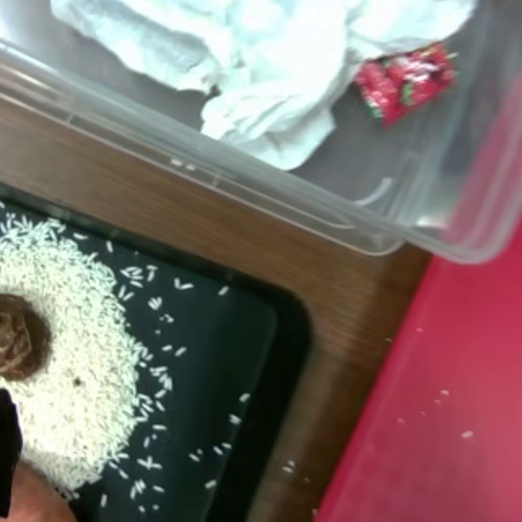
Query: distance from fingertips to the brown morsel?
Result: 20.1cm
